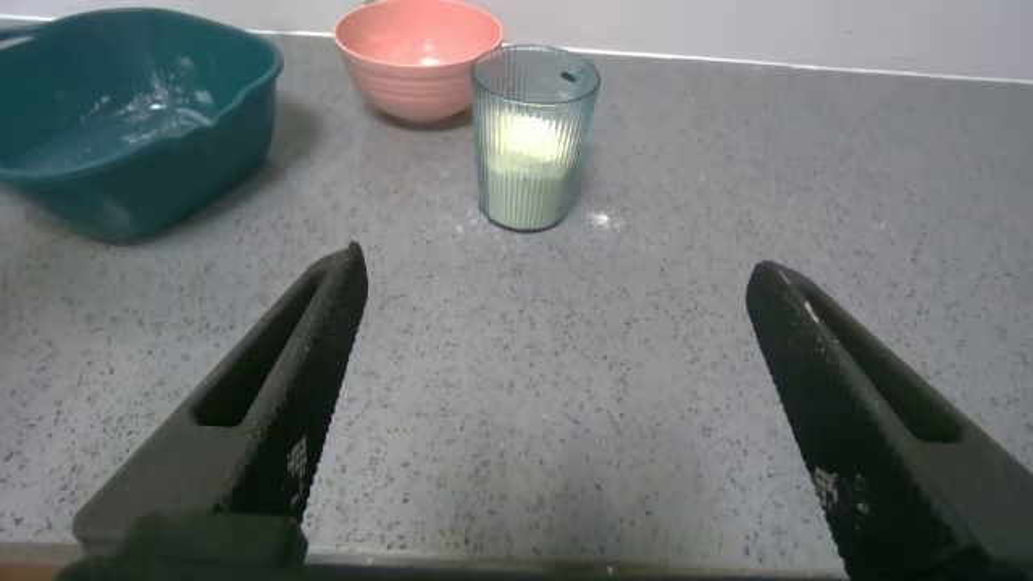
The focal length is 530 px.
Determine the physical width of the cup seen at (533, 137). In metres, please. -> about 0.074 metres
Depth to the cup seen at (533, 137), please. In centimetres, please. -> about 32.9 centimetres
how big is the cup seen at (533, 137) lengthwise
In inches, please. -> about 5.1 inches
